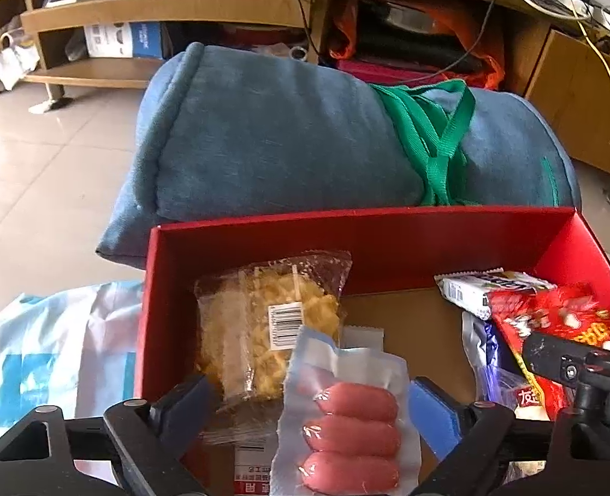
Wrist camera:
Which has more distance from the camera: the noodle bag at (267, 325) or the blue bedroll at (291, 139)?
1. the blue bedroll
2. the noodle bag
1
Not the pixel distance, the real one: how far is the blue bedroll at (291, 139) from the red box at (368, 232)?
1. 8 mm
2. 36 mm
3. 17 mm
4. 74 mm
4
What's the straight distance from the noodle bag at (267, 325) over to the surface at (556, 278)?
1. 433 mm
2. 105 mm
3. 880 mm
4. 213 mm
4
